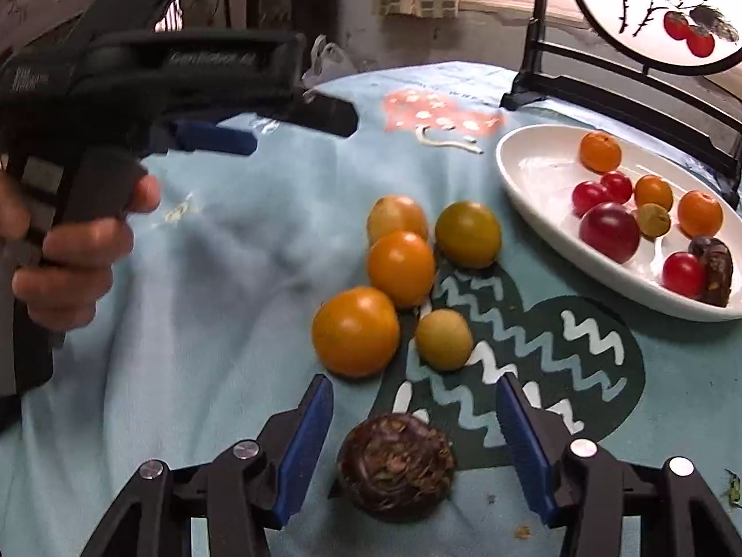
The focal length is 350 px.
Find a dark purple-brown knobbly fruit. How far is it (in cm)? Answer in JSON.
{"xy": [397, 463], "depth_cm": 10.8}
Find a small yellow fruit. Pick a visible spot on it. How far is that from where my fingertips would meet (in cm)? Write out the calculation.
Where the fingertips would meet: at (419, 388), depth ≈ 12.9 cm
Small yellow fruit: at (444, 340), depth ≈ 15.0 cm
Ahead = object depth − fingertip depth = 15.0 − 12.9 = 2.1 cm
Right of the fingertips ≈ 1.1 cm
Down from the fingertips ≈ -1.6 cm
Straight-line distance = √(ahead² + right² + down²) = √(2.1² + 1.1² + (-1.6)²) = 2.9 cm
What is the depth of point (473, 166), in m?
0.292
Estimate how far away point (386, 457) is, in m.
0.111
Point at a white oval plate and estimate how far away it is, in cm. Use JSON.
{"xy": [539, 165], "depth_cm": 29.1}
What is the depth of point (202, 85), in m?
0.088
